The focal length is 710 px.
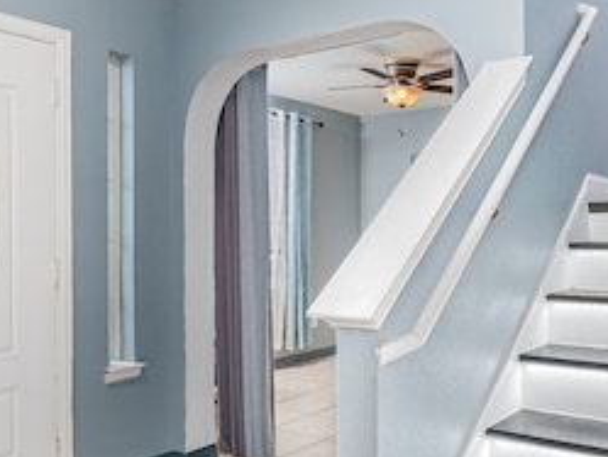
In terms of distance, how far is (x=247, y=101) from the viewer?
405 centimetres

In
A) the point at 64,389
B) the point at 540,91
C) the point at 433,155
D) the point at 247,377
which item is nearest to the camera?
the point at 433,155

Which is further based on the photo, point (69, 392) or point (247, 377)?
point (247, 377)

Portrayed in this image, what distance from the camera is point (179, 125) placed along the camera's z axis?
147 inches

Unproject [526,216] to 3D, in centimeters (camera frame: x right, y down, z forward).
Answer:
(78, -4, 245)

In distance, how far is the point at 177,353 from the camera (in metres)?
3.75

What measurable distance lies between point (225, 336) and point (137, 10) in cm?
179

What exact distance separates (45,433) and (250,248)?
144 centimetres

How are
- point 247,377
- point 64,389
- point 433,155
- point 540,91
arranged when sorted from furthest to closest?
point 247,377 → point 64,389 → point 540,91 → point 433,155

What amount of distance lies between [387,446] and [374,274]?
0.42m

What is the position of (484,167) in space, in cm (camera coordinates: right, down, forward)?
(60, -20, 230)

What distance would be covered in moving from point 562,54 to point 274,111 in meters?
3.95

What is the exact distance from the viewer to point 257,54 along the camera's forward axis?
350 cm

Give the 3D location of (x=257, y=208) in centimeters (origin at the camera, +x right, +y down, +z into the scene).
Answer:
(-26, -11, 407)

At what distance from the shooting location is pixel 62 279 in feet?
10.6

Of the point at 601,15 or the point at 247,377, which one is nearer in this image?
the point at 601,15

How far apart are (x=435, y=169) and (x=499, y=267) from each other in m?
0.47

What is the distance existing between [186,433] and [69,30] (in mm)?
2071

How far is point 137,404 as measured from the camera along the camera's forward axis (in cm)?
358

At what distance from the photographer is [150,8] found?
3649mm

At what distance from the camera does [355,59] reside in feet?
17.2

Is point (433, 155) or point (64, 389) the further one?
point (64, 389)

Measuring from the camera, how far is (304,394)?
18.3ft
